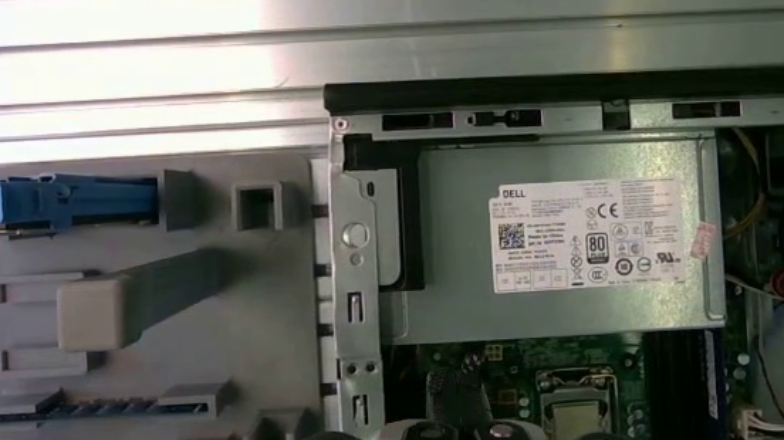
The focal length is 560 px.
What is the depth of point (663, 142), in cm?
22.3
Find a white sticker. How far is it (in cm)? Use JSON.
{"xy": [610, 232], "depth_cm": 22.2}
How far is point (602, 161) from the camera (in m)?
0.22
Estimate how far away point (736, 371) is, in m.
0.35
